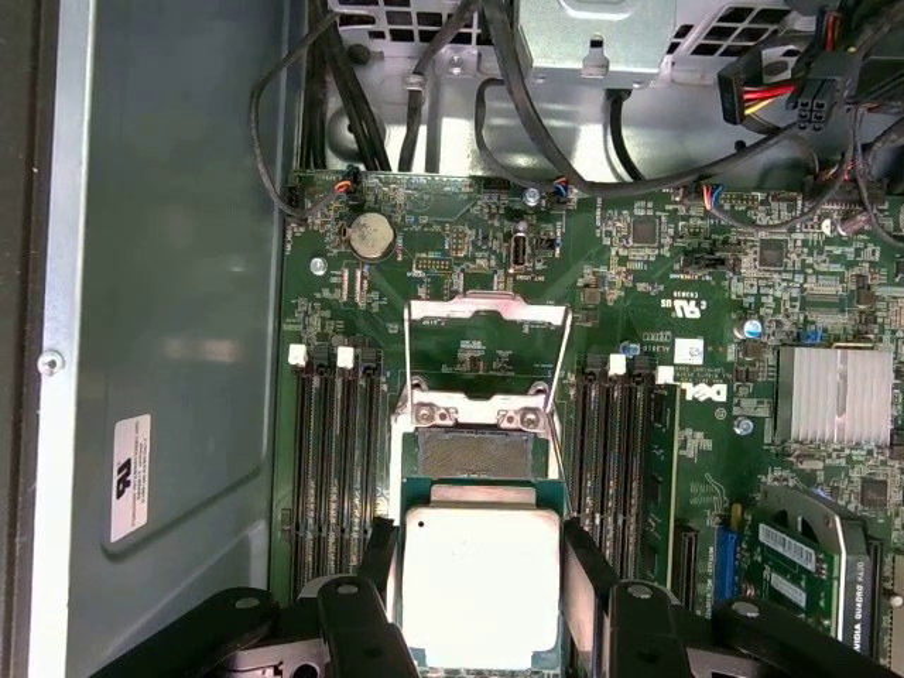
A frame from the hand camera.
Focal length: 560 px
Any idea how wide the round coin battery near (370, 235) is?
Probably around 2.1 cm.
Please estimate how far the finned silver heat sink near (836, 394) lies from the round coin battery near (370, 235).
Around 21.5 cm.
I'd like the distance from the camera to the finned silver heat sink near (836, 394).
The finned silver heat sink near (836, 394) sits about 24.1 cm away.
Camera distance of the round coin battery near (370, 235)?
Looks like 24.8 cm.
